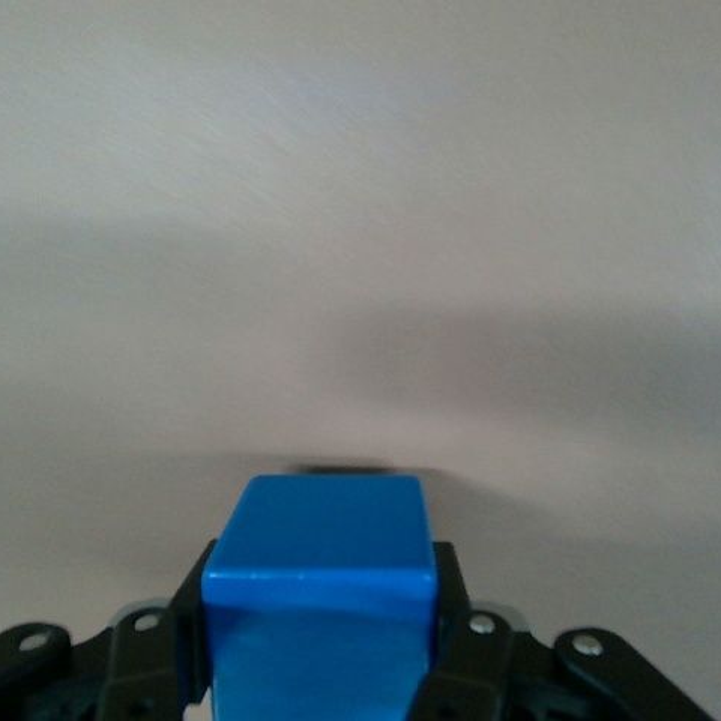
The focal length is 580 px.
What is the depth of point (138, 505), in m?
0.192
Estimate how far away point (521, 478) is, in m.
0.177
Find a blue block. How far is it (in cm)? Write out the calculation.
Pixel: (320, 570)
Edge pixels: (203, 598), (434, 598)
Size in pixels = 434 - 203 = 231 px
True size ≈ 4.9 cm
Depth = focal length * true size / size in pixels = 580 * 4.9 / 231 = 12.3 cm
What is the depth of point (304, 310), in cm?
17.3
